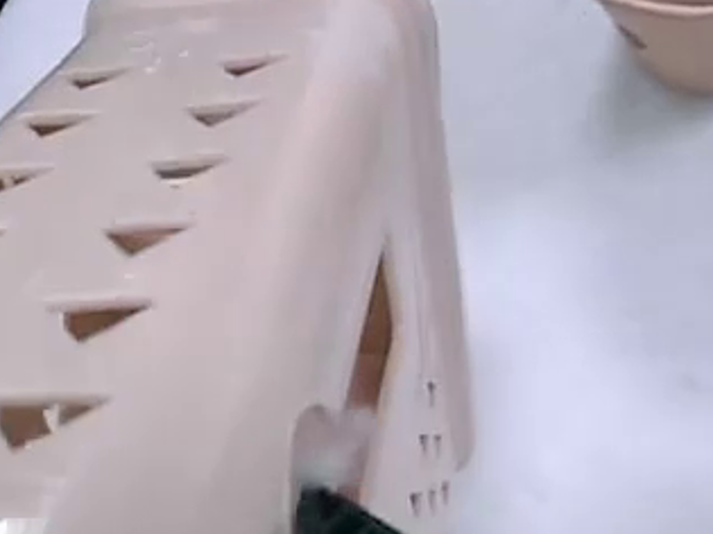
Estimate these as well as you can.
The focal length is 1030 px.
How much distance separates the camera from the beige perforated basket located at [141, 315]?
11.5 cm

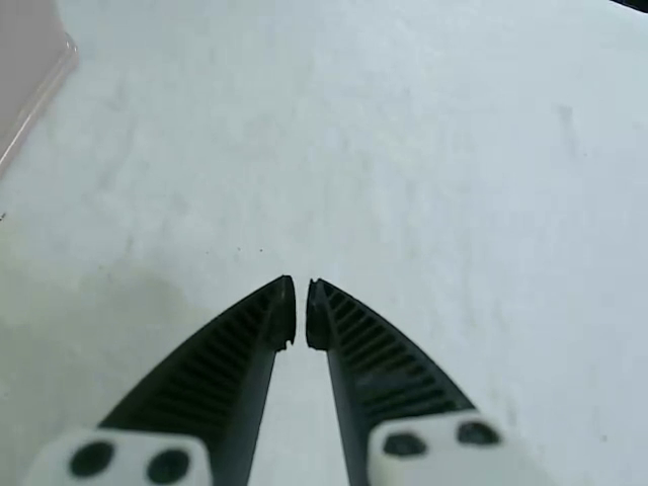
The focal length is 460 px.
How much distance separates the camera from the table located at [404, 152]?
27.3 cm

